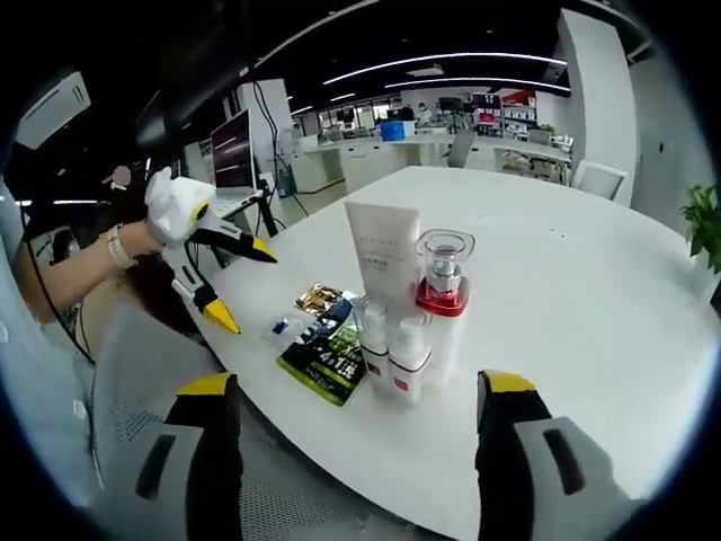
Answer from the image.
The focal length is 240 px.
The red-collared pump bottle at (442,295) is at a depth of sixteen centimetres.
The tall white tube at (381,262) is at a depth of eighteen centimetres.
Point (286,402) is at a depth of twenty-three centimetres.
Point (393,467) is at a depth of sixteen centimetres.
